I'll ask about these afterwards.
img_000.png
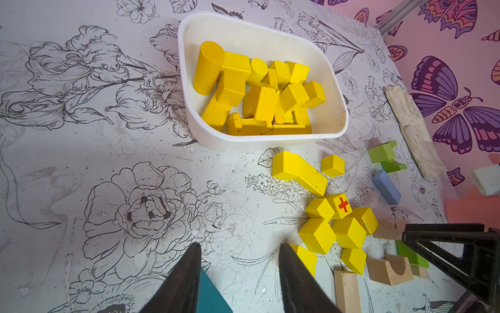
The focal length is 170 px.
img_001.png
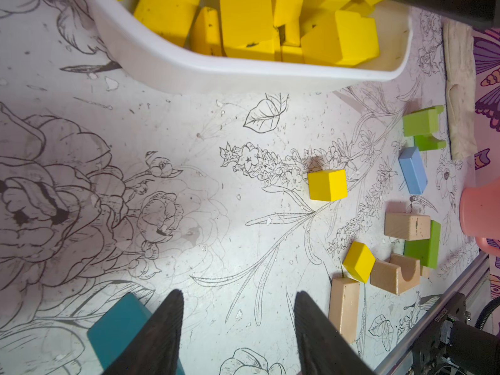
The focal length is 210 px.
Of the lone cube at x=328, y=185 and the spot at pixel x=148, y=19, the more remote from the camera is the lone cube at x=328, y=185.
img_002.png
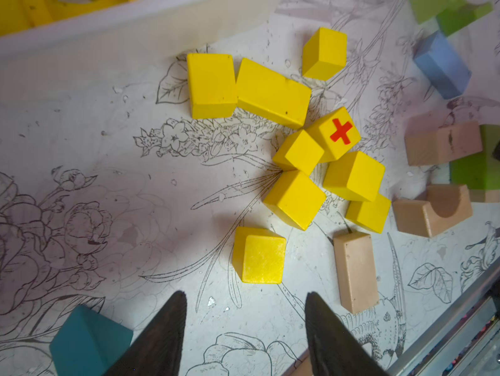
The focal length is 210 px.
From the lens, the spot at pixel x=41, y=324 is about 5 in away.
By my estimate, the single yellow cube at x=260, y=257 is 6 in from the camera.
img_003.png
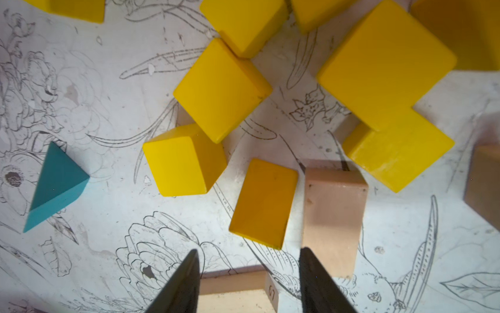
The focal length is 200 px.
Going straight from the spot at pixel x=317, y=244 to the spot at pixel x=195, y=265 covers 3 in.
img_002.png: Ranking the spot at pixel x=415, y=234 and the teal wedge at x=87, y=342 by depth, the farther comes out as the spot at pixel x=415, y=234.
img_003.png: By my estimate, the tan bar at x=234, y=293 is 6 in from the camera.
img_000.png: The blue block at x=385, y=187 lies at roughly 13 in from the camera.
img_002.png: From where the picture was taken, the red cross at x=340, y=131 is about 6 in away.
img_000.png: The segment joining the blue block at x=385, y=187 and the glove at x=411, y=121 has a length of 11 in.
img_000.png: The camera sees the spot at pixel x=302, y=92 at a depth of 11 in.
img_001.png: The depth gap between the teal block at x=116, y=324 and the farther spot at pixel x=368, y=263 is 5 in.
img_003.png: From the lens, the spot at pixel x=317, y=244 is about 5 in away.
